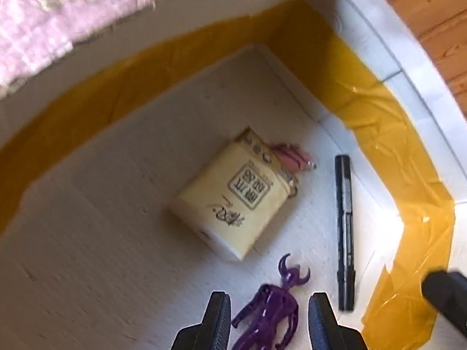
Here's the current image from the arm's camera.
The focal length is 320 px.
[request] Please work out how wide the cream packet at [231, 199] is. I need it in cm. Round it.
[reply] 7 cm.
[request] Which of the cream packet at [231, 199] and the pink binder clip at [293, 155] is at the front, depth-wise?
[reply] The cream packet.
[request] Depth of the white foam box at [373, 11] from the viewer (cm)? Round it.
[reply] 17 cm.
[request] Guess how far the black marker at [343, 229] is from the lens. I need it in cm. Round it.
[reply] 26 cm.
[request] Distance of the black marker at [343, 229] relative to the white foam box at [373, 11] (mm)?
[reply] 171 mm.
